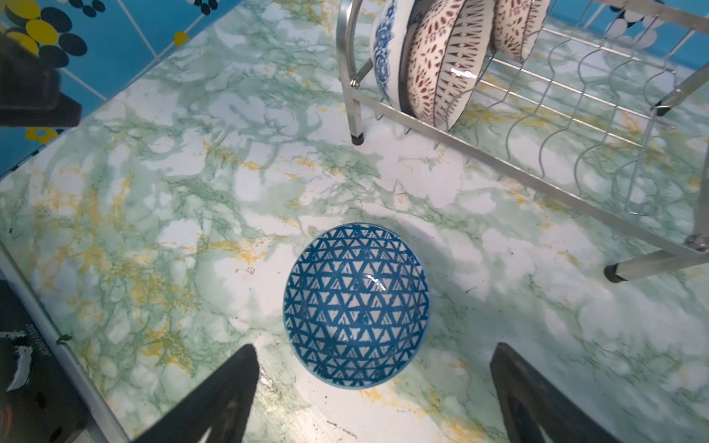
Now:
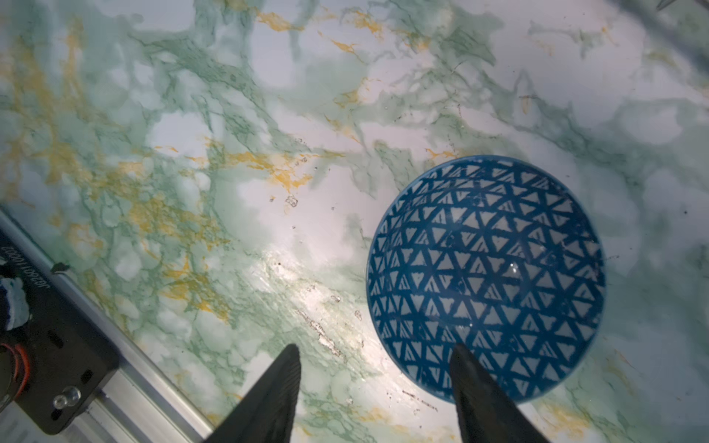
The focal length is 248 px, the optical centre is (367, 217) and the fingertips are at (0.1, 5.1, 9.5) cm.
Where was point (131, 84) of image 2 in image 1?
[155, 205]
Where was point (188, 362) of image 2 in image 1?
[148, 415]
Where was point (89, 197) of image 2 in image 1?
[105, 281]
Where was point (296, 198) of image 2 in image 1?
[254, 268]
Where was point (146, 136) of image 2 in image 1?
[157, 236]
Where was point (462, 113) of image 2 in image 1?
[363, 205]
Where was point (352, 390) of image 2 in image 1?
[284, 425]
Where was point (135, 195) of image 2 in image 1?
[139, 276]
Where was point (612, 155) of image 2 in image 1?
[458, 222]
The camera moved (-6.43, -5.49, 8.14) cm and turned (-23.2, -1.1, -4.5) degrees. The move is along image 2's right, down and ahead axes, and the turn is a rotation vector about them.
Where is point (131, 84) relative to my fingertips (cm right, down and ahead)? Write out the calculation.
In image 1: (155, 205)
Lens distortion: small
With the camera's turn undone = (155, 205) rotated by (23.2, 1.1, 4.5) degrees = (143, 78)
Parallax in x = 143 - 131 = 12 px
Pixels from centre = 143 - 367 = -224 px
Depth = (focal length × move right - pixels from centre × move ahead) / parallax = (248 × (-6.43) - (-224) × 8.14) / 12 = (-1594.64 - (-1823.36)) / 12 = 228.72 / 12 = 19.1 cm
Right of the camera ≈ -18.4 cm
Down from the camera ≈ -9.6 cm
From the fingertips = (right, down, depth) - fingertips = (-18.4, -9.6, 19.1) - (0.1, 5.1, 9.5) = (-18.5, -14.7, 9.6) cm
Between the fingers? no
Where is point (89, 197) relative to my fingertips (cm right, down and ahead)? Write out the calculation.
In image 1: (105, 281)
Lens distortion: small, but non-square pixels can throw off triangulation
Estimated depth ≈ 19.1 cm
Right of the camera ≈ -21.6 cm
Down from the camera ≈ -1.4 cm
From the fingertips = (right, down, depth) - fingertips = (-21.6, -1.4, 19.1) - (0.1, 5.1, 9.5) = (-21.7, -6.5, 9.6) cm
Between the fingers? no
